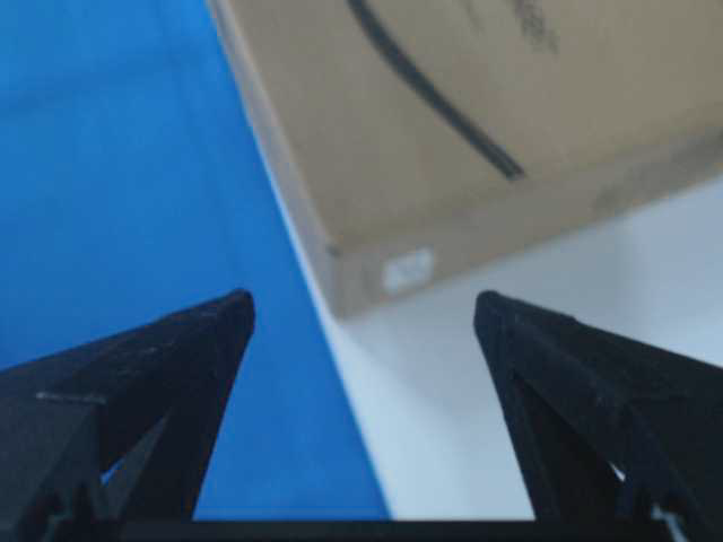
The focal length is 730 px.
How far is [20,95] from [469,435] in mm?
322

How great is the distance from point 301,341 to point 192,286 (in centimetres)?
6.6

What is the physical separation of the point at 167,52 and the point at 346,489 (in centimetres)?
27.4

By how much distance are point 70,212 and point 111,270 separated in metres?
0.042

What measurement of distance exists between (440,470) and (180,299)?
16.4cm

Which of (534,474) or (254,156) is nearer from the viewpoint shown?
(534,474)

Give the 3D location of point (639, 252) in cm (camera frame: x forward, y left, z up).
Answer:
(40.9, -15.8, 1.6)

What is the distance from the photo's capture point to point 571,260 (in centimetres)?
40.5

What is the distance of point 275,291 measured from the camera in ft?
1.325

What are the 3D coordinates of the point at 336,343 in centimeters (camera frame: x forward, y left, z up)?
(39.2, 1.1, -3.3)

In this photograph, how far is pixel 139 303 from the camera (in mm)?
396

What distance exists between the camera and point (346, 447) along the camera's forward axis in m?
0.384

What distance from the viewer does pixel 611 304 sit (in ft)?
1.305

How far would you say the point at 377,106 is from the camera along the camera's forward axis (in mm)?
296

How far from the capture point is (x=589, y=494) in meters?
0.120

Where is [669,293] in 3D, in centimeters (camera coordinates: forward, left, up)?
(40.2, -17.1, -0.6)

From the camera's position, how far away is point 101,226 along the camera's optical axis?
0.409 meters

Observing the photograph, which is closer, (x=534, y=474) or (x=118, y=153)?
(x=534, y=474)

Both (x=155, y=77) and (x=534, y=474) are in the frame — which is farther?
(x=155, y=77)

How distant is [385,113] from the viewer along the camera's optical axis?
295 mm

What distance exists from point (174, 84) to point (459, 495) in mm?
282
